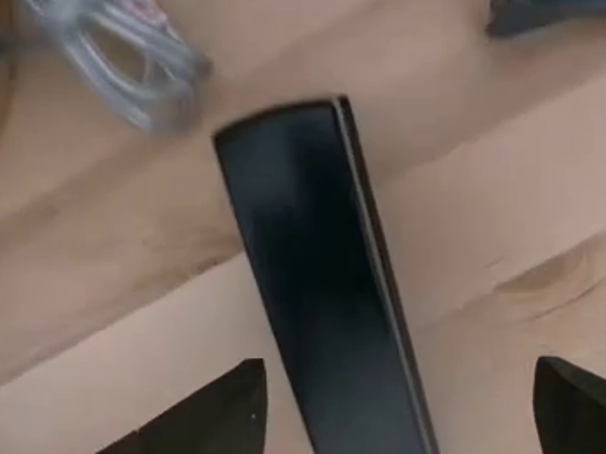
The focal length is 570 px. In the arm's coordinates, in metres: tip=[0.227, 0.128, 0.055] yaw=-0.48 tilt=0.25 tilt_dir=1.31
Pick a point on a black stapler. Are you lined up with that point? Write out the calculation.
Black stapler: at (328, 308)
Going straight down, the gripper lands at: (403, 356)
Gap right in the image ≈ -0.017 m
Gap up in the image ≈ 0.011 m
Image right, in the arm's axes = (cos(yaw), sin(yaw)) = (cos(-0.48), sin(-0.48)) = (0.887, -0.462)
Image up, in the arm's axes = (-sin(yaw), cos(yaw)) = (0.462, 0.887)
Move = gap right × image right + gap up × image up = -0.017 × (0.887, -0.462) + 0.011 × (0.462, 0.887) = (-0.010, 0.018) m
Target = tip + move = (0.227, 0.128) + (-0.010, 0.018) = (0.217, 0.146) m
Length of the move = √((-0.010)² + 0.018²) = 0.021 m
Lined up (within 0.02 m)? 0.021 ≥ 0.02, so no
